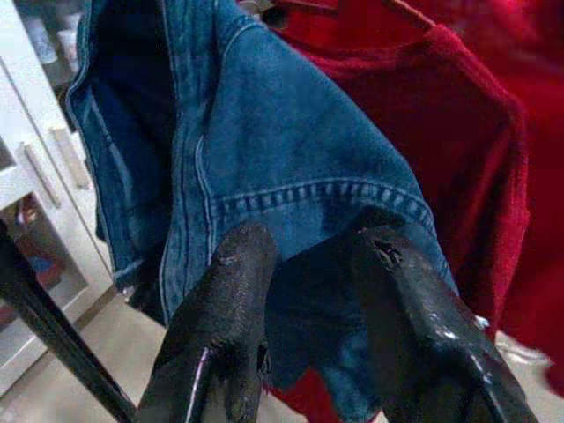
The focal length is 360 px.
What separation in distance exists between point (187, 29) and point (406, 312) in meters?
0.138

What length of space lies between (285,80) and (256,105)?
14mm

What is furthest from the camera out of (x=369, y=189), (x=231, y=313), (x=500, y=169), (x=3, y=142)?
(x=3, y=142)

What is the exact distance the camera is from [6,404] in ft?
2.596

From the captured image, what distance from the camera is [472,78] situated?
21.1 cm

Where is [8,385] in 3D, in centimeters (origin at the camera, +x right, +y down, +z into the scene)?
(-59.5, 37.4, 76.4)

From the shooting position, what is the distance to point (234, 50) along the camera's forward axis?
5.36 inches

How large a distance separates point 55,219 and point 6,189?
11.7cm

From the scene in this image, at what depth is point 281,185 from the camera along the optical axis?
0.136 metres

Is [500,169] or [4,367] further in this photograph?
[4,367]

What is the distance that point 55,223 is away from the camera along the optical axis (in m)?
0.752

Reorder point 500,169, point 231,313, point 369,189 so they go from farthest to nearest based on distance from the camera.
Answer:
1. point 500,169
2. point 369,189
3. point 231,313

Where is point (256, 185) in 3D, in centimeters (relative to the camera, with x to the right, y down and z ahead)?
(-1.1, -1.0, 13.8)

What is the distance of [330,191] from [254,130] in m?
0.037

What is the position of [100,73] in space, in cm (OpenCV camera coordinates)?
(-10.7, -7.9, 20.5)

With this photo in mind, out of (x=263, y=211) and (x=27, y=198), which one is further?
(x=27, y=198)

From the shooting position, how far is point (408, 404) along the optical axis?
64 mm

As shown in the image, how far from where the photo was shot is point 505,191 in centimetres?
23.0

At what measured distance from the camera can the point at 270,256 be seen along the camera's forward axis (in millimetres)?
86

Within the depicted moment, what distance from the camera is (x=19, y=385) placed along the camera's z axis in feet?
2.665

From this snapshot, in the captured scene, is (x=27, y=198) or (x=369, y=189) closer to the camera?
(x=369, y=189)

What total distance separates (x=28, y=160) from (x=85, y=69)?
59.3cm

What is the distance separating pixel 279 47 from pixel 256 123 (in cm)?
3.0
